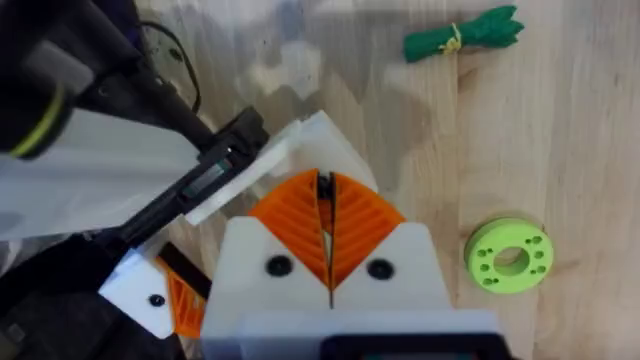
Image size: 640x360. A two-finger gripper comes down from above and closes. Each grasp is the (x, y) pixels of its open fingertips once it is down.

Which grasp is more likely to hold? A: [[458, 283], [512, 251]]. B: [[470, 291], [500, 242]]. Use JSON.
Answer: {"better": "A", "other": "finger_hits_object"}

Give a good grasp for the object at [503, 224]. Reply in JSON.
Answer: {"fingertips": [[507, 250], [548, 224]]}

